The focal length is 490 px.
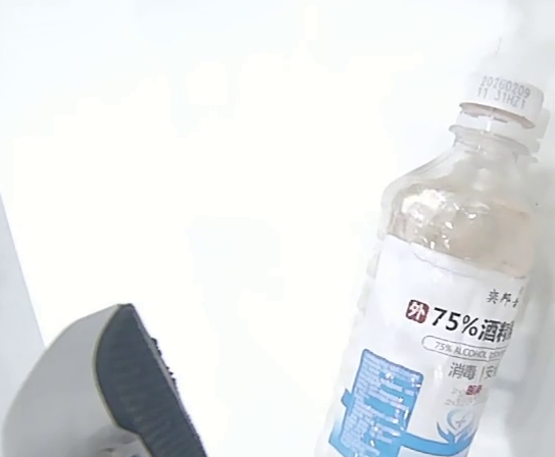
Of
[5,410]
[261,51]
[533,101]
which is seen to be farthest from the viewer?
[5,410]

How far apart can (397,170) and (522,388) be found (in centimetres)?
12.0

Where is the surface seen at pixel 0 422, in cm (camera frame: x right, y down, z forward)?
(-65.3, 45.7, 123.2)

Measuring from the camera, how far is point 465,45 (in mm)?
209

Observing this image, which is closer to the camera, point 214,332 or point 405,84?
point 405,84

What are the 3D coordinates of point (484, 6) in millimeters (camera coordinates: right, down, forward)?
(85, -93, 205)

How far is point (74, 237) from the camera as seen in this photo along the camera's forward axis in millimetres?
295

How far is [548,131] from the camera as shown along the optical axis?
0.20 metres

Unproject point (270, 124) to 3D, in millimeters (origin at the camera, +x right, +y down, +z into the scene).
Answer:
(-2, -47, 246)

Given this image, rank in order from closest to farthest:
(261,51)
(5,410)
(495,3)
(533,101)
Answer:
(533,101) → (495,3) → (261,51) → (5,410)

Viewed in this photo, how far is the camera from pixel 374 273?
7.01 inches

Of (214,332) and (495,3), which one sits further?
(214,332)

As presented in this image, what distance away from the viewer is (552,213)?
19.9 cm

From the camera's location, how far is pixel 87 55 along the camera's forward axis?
11.01 inches

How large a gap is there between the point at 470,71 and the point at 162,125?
14.9 centimetres

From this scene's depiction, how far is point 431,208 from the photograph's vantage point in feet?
0.53

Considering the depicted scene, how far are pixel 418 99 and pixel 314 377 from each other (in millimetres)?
144

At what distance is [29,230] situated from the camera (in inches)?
12.07

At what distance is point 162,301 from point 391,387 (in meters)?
0.15

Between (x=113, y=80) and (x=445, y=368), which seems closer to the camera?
(x=445, y=368)

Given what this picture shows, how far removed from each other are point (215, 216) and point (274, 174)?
0.125 feet

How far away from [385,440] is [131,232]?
0.18 meters

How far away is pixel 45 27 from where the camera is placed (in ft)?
0.94
